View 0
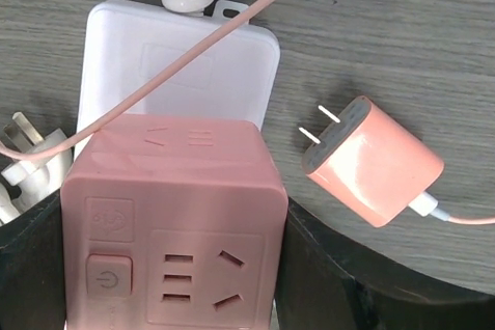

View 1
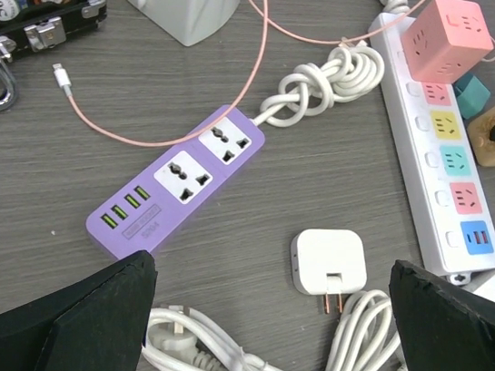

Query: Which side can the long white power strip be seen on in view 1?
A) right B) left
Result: A) right
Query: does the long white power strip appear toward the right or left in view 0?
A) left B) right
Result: A) left
